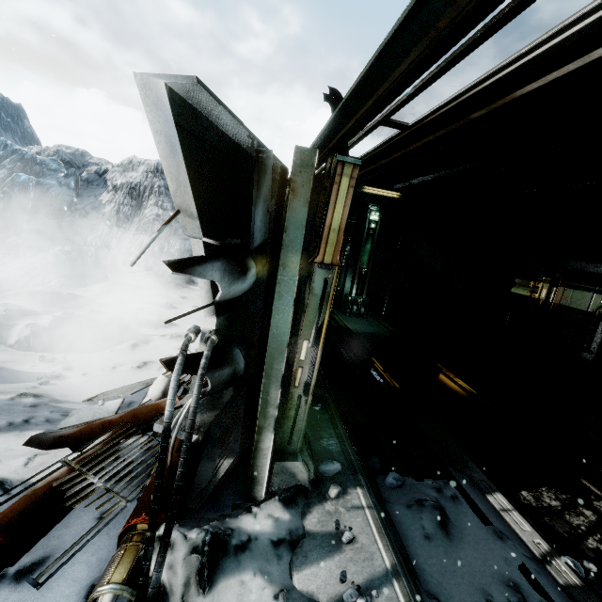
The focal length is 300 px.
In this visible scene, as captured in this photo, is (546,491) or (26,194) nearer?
(546,491)

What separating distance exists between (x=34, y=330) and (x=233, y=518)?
4917 mm

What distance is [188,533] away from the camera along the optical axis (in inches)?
75.5

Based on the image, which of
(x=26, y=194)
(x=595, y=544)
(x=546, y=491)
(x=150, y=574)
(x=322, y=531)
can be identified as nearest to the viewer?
(x=150, y=574)

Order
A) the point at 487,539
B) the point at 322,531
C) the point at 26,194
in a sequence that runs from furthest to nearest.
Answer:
1. the point at 26,194
2. the point at 487,539
3. the point at 322,531

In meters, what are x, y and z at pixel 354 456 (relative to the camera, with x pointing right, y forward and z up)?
(0.57, 3.25, -1.68)

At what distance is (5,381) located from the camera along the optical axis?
13.2 ft

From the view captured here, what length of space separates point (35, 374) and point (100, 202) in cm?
1221

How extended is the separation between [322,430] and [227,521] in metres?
1.57

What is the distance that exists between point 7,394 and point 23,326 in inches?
83.1

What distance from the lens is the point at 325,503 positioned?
256cm

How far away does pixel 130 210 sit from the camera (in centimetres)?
1323

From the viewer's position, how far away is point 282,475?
2.52 metres

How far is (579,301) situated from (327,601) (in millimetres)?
9489

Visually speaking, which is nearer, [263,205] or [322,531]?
[263,205]

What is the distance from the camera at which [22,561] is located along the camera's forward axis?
198 cm

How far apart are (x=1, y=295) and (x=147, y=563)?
29.3 ft

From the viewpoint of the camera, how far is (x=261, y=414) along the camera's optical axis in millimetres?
2281

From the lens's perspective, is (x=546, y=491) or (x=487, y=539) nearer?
(x=487, y=539)

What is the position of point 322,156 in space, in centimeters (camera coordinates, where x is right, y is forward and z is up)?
(15, 214, 102)

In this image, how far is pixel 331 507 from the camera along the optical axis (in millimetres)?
2529

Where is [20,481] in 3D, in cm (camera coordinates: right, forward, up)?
(-234, 251, -150)

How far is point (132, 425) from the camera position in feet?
10.1
